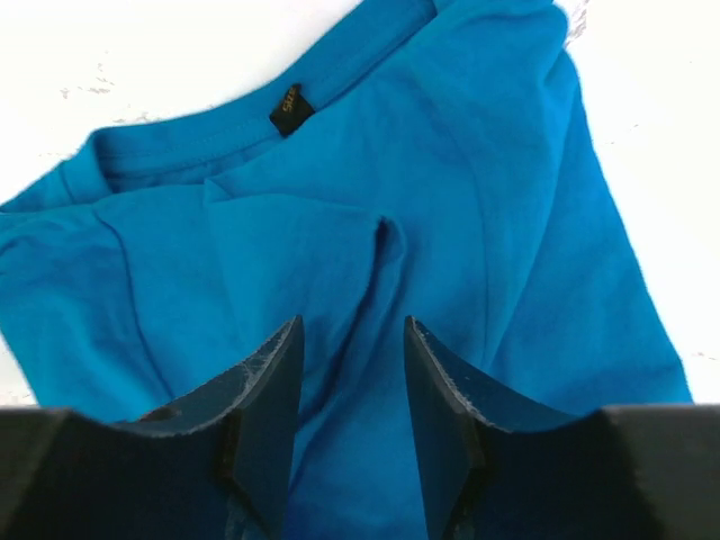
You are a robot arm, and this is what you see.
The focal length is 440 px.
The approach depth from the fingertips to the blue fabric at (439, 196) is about 4.7 cm.
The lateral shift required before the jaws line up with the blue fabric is 3.3 cm to the right.
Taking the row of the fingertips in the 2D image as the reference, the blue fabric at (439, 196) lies above it.
